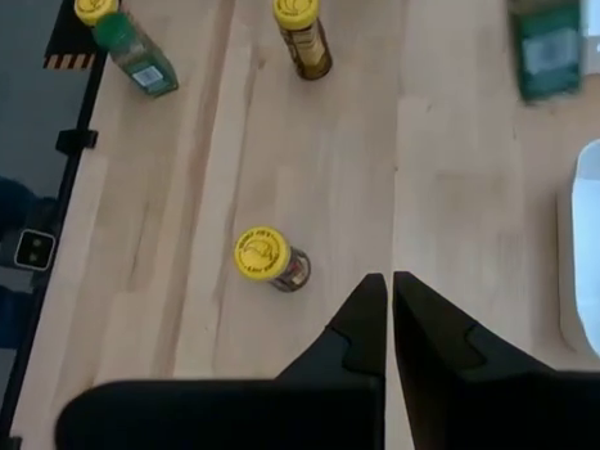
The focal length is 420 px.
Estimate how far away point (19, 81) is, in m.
1.759
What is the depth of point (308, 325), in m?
0.448
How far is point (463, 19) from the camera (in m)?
0.525
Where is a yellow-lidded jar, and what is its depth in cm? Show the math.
Location: (300, 27)
Endpoints: (283, 37), (323, 28)
Size in the image = √((323 − 283)² + (37 − 28)²) = 41 px
Physical size ≈ 4.6 cm
Distance = focal length × physical size / size in the image = 420 × 4.6 / 41 = 47.1 cm
